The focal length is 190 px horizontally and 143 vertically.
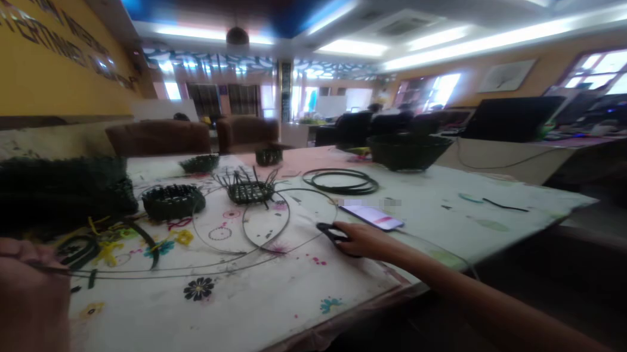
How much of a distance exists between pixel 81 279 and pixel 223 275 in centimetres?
27.1

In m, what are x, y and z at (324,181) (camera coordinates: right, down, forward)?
(0.042, 0.032, 0.816)

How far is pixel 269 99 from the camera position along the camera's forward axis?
5436 mm

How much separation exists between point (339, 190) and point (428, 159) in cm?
49.2

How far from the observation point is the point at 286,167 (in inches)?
38.41

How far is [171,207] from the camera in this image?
44.6 centimetres

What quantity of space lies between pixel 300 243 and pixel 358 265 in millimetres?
122

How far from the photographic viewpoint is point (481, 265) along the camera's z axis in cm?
45.2

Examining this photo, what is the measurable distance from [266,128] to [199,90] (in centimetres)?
413.4

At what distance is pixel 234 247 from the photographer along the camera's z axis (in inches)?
14.73

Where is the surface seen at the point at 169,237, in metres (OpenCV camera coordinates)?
(-0.344, 0.197, 0.368)

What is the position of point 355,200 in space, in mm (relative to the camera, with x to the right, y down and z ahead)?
(135, 113, 670)

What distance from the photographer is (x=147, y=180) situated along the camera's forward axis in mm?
723

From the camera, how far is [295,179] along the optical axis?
0.813 metres

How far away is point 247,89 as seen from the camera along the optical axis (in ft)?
16.827

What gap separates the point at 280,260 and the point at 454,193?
28.26 inches

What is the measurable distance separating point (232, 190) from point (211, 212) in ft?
0.462

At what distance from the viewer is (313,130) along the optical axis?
12.647ft
